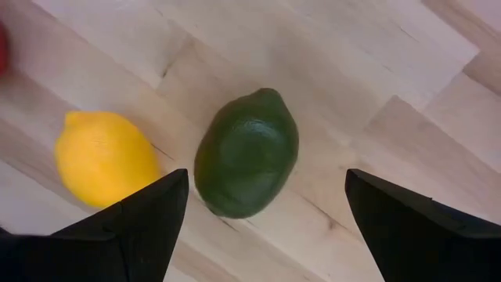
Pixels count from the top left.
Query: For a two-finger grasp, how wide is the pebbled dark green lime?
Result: Approximately 4.8 cm
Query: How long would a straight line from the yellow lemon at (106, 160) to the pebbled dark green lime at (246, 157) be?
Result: Approximately 7.8 cm
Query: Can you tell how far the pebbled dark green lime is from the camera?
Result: Approximately 12.3 cm
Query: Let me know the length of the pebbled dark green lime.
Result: Approximately 7.4 cm
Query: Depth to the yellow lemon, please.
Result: Approximately 13.8 cm
